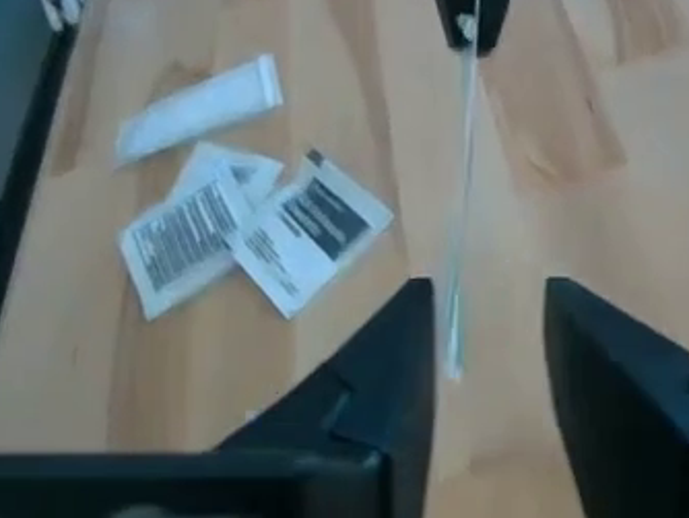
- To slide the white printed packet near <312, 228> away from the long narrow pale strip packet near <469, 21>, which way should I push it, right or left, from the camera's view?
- left
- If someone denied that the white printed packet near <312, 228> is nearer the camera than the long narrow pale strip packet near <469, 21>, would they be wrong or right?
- right
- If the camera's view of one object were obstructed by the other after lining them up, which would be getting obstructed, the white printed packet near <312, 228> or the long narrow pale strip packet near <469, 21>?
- the white printed packet
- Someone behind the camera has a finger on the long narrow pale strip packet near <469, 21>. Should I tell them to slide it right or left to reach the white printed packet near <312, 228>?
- left
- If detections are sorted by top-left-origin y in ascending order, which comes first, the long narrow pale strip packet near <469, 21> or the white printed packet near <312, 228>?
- the long narrow pale strip packet
